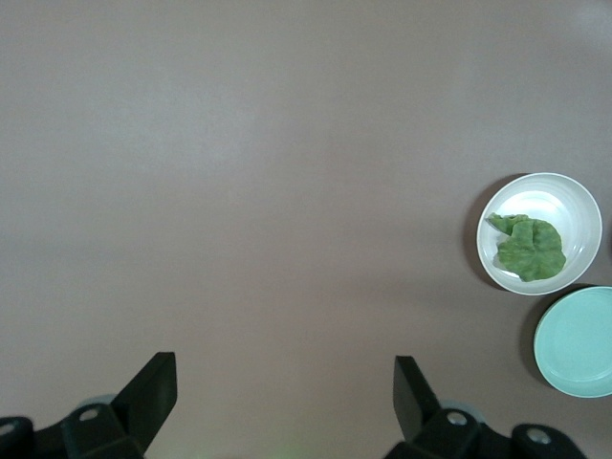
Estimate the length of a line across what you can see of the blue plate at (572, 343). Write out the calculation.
Physical size: about 18.1 cm
Edge pixels: (573, 293), (573, 395)
Size in pixels = 395 - 293 = 102 px
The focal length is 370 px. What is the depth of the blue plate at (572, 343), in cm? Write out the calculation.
Distance = focal length * physical size / size in pixels = 370 * 18.1 / 102 = 65.7 cm
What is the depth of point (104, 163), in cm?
60.1
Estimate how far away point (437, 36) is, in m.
0.565
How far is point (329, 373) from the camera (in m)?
0.655
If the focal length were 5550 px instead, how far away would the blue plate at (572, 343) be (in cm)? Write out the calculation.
Distance = focal length * physical size / size in pixels = 5550 * 18.1 / 102 = 984.9 cm
